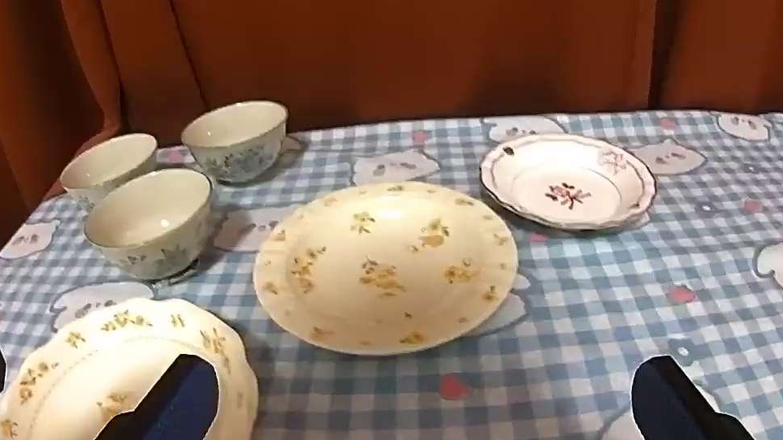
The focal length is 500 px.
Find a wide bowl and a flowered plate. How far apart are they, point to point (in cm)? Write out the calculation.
Wide bowl: pixel (172, 201), depth ≈ 44.3 cm
Flowered plate: pixel (397, 268), depth ≈ 41.9 cm
Difference in the image plane ≈ 22.9 cm
Depth difference = 44.3 - 41.9 = 2.4 cm
Straight-line distance = √(difference in the image plane² + depth difference²) = √(22.9² + 2.4²) = 23.0 cm
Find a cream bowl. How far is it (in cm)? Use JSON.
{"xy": [113, 161], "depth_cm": 53.0}
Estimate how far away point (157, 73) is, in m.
0.572
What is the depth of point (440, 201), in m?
0.452
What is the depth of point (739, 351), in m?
0.323
